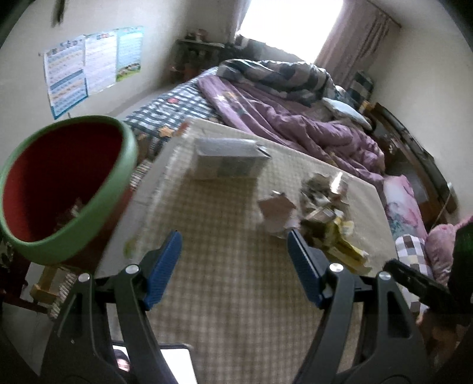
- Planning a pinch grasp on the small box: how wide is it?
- That'd be about 56 millimeters.
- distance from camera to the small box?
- I'd say 235 millimeters.
